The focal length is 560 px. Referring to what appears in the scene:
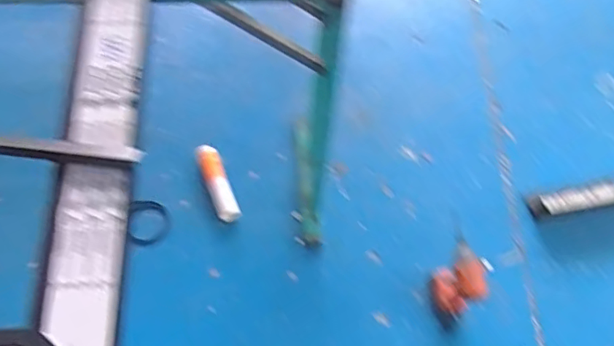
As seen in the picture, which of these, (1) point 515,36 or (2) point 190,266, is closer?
(2) point 190,266

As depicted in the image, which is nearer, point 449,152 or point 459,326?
point 459,326

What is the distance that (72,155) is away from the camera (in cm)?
62.6

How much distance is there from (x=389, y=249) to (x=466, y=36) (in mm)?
818

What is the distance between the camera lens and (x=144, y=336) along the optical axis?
138.7 cm

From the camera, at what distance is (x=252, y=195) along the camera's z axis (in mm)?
1578

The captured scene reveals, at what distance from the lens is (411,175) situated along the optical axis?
5.347 ft

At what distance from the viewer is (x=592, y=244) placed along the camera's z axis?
149.8 centimetres

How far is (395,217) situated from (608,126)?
2.403 ft

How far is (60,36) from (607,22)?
1890mm

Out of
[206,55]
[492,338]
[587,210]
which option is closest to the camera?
[492,338]

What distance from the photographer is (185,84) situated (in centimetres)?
183.9

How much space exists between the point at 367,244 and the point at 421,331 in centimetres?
27.1

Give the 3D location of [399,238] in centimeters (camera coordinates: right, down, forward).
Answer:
(25.8, 18.1, 155.1)

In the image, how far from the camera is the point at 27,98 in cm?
104.2

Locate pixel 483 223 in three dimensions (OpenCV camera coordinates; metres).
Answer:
(0.490, 0.139, 1.556)

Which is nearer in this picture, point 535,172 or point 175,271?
point 175,271

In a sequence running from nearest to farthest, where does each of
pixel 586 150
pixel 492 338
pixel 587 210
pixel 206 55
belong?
pixel 492 338 → pixel 587 210 → pixel 586 150 → pixel 206 55

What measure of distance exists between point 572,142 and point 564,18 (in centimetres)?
55.9

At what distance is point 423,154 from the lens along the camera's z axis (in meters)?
1.67

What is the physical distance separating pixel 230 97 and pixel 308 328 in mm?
767

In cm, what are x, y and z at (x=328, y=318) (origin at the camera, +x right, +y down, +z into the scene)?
(5.6, 37.8, 145.1)

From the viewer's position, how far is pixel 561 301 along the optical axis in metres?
1.52
